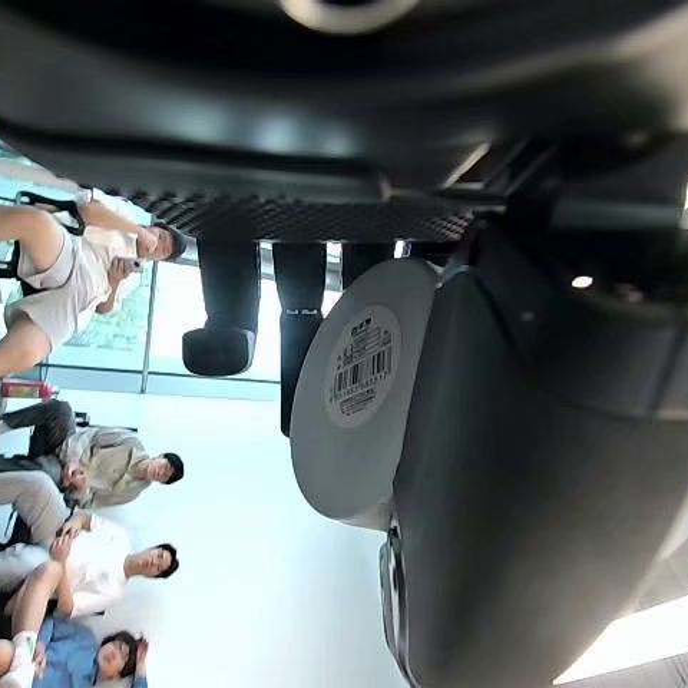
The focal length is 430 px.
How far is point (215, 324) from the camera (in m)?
0.138
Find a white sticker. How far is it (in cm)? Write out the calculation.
Location: (367, 351)
Edges: (340, 426), (384, 308)
Span in the image = √((384 − 340)² + (426 − 308)²) = 126 px
Actual span ≈ 2.9 cm
Depth = focal length × actual span ÷ span in the image = 430 × 2.9 ÷ 126 = 9.9 cm
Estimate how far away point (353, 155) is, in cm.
4.8
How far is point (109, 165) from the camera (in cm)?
5.1
